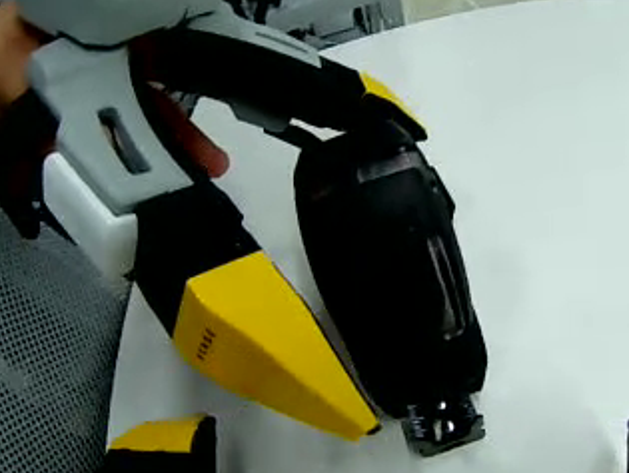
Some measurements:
<question>the depth at the spot at pixel x=50, y=264? Give it in inches. Reply in plain English.</question>
<answer>The camera depth at the spot at pixel x=50, y=264 is 9.3 inches.</answer>
<question>What's the range from the camera to the tape measure at x=392, y=264? Give it in inches. Reply in plain English.</question>
<answer>Judging by eye, the tape measure at x=392, y=264 is 4.6 inches from the camera.</answer>
<question>Straight-line distance, the spot at pixel x=82, y=364 to the tape measure at x=392, y=264? Give it in inches. Reply in plain English.</question>
<answer>The distance separating the spot at pixel x=82, y=364 and the tape measure at x=392, y=264 is roughly 8.5 inches.</answer>
<question>Give me the range from the camera to the spot at pixel x=256, y=230. Give it in inches. Reply in plain English.</question>
<answer>The spot at pixel x=256, y=230 appears at a camera distance of 10.1 inches.</answer>
<question>is the spot at pixel x=82, y=364 closer than 6 inches to the camera</question>
<answer>Nope.</answer>
<question>the spot at pixel x=610, y=176 or the spot at pixel x=182, y=190 nearer to camera
Reply in plain English.</question>
<answer>Checking the spot at pixel x=610, y=176 against the spot at pixel x=182, y=190, the one with less depth is the spot at pixel x=182, y=190.</answer>
<question>The spot at pixel x=518, y=436 and the spot at pixel x=460, y=22: which one is nearer to the camera? Reply in plain English.</question>
<answer>Out of the spot at pixel x=518, y=436 and the spot at pixel x=460, y=22, closest to the camera is the spot at pixel x=518, y=436.</answer>
